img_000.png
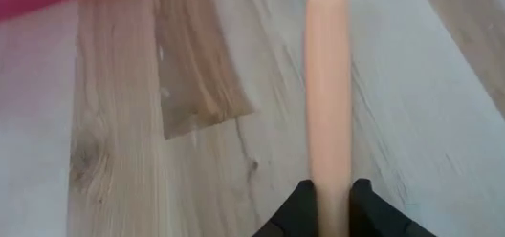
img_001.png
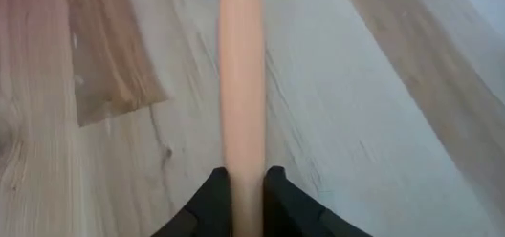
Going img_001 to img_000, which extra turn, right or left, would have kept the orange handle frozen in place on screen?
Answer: Right.
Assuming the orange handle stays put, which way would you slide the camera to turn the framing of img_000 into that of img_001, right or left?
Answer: Right.
